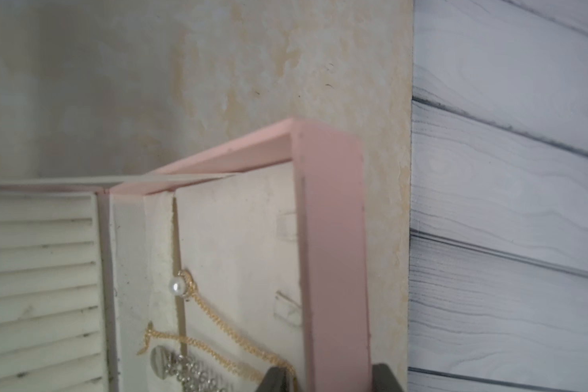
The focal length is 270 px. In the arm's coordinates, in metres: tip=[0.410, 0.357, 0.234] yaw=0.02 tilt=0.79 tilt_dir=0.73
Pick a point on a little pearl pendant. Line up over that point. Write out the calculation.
Little pearl pendant: pixel (178, 286)
Where the gripper would land: (328, 370)
Offset right in the picture ≈ -0.037 m
Offset up in the picture ≈ 0.019 m
Picture right, in the arm's axes = (cos(yaw), sin(yaw)) = (cos(0.02), sin(0.02)) = (1.000, 0.020)
Picture up, in the arm's axes = (-sin(yaw), cos(yaw)) = (-0.020, 1.000)
Move = offset right * picture right + offset up * picture up = -0.037 * (1.000, 0.020) + 0.019 * (-0.020, 1.000) = (-0.037, 0.018) m
Goal = tip + move = (0.410, 0.357) + (-0.037, 0.018) = (0.373, 0.375) m
Distance to move = sqrt((-0.037)^2 + 0.018^2) = 0.041 m
Lined up already (within 0.02 m)? 0.041 >= 0.02, so no
